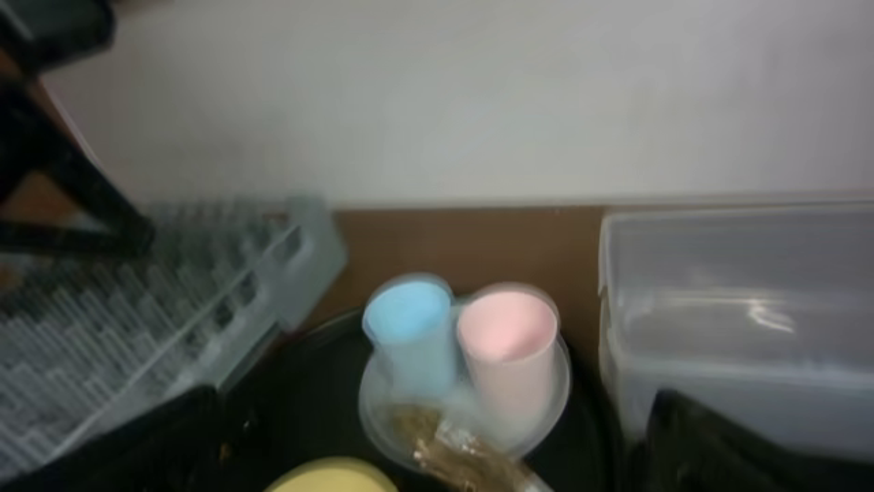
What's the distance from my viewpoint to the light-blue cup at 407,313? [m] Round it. 0.40
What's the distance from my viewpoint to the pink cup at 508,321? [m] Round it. 0.37
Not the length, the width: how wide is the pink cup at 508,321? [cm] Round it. 6
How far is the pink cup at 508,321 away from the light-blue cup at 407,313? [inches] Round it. 4
